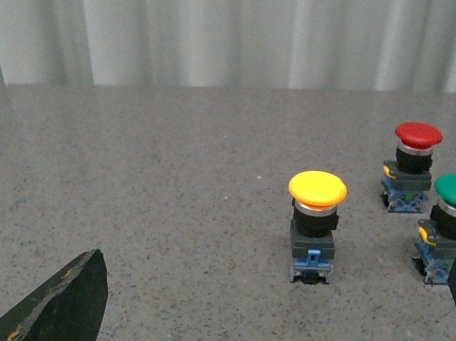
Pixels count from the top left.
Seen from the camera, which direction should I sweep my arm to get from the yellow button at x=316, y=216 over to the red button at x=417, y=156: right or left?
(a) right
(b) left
(a)
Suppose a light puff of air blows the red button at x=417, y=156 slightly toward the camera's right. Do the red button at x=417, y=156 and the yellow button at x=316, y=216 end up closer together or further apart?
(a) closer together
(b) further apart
(b)
